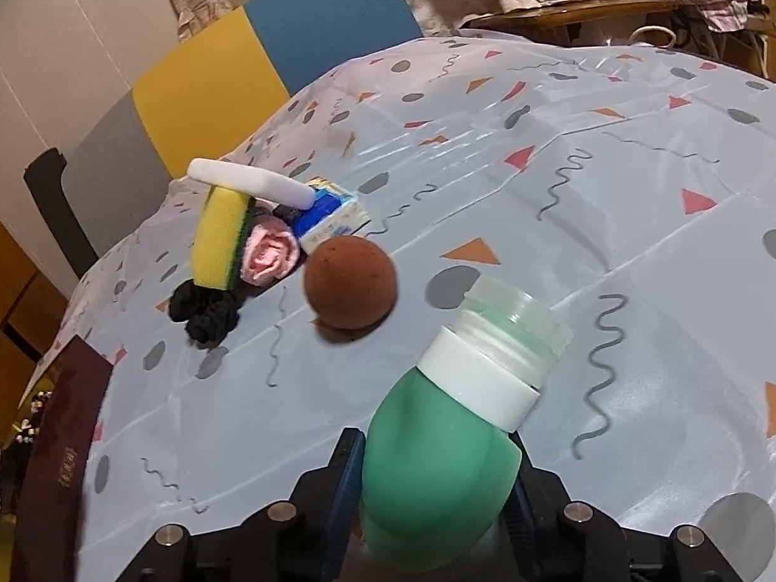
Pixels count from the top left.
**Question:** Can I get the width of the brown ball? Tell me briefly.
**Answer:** About 4.6 cm, judging by the image.

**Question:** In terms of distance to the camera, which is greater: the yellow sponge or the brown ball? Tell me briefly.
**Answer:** The yellow sponge.

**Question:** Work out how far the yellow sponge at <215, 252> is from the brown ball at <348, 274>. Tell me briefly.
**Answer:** Roughly 13.0 cm.

